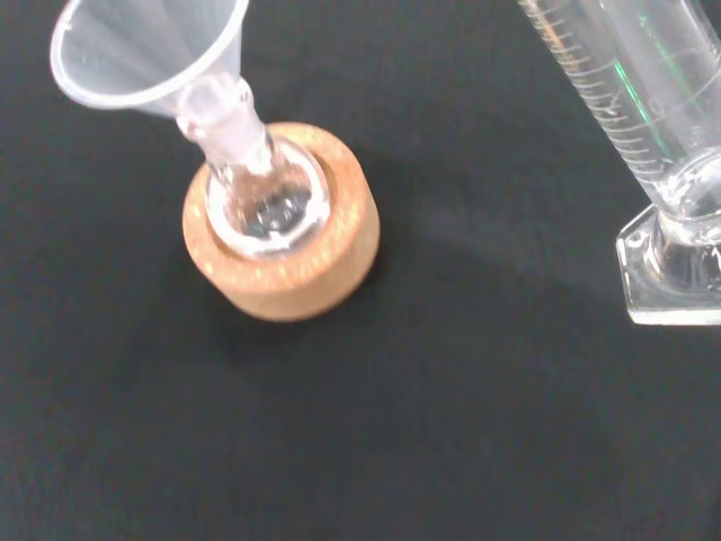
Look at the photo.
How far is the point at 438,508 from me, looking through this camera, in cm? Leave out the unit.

25.0

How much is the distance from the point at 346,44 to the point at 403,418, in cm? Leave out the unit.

19.6

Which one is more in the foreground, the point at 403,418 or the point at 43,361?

point at 403,418

